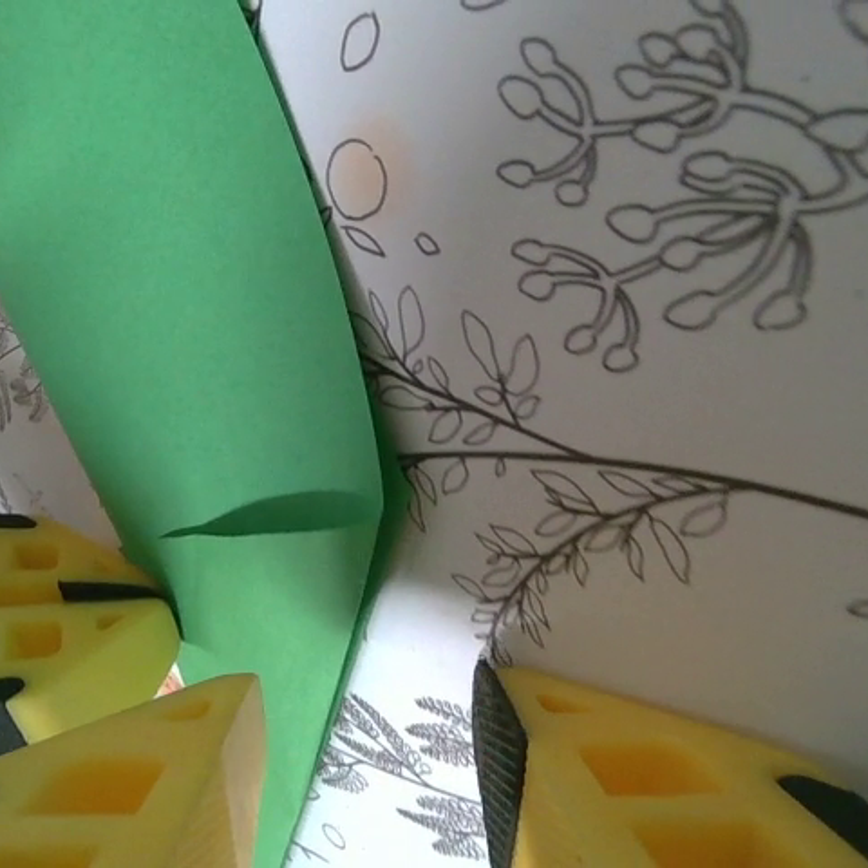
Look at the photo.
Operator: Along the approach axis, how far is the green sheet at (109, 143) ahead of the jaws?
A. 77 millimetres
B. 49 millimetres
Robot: B. 49 millimetres
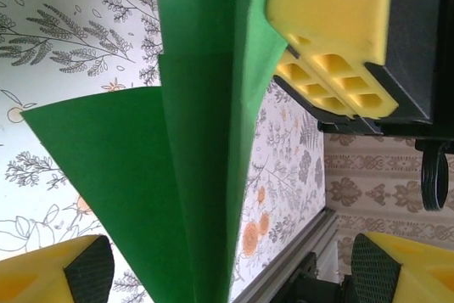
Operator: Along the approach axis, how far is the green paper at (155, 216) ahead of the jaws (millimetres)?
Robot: 6 millimetres
